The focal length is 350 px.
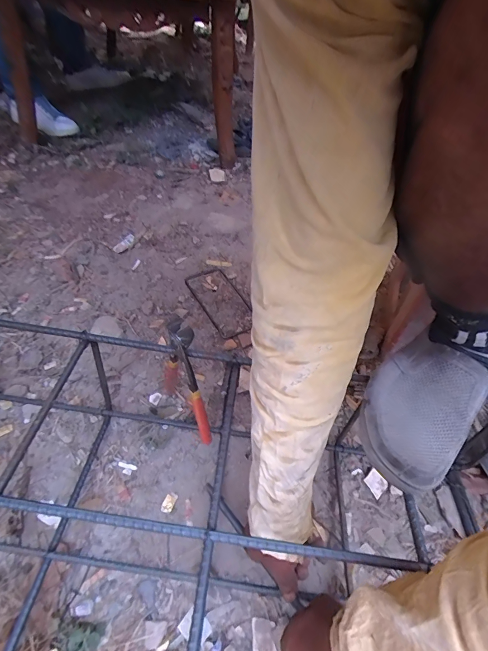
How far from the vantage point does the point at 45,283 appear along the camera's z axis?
0.728 m

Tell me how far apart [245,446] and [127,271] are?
1.524 ft

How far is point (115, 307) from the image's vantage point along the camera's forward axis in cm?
69.4

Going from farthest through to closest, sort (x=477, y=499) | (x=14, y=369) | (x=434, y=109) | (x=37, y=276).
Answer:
(x=37, y=276) → (x=14, y=369) → (x=477, y=499) → (x=434, y=109)

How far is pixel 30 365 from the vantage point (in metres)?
0.603

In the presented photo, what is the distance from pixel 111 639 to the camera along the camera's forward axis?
39.3 cm

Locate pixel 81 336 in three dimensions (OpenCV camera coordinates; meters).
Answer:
(-0.201, 0.014, 0.431)

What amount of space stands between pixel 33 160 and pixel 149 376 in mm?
815

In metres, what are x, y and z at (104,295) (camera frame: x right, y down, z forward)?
(-0.286, -0.061, 0.713)

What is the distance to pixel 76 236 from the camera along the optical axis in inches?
32.97

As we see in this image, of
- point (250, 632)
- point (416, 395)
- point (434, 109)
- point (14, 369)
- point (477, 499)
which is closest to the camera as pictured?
point (434, 109)

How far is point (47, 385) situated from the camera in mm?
577

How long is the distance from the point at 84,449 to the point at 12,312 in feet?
1.075

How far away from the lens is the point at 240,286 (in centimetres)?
78.3

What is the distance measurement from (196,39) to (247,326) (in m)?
2.462

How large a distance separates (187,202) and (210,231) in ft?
0.462

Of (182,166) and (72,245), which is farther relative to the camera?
(182,166)

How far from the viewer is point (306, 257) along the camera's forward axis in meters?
0.238

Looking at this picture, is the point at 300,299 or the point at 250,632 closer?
the point at 300,299

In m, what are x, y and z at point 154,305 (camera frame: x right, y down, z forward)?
(-0.185, -0.042, 0.723)

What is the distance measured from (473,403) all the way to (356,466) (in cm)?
24.9

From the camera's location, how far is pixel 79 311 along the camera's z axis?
0.679 m

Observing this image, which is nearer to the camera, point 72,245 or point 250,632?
point 250,632
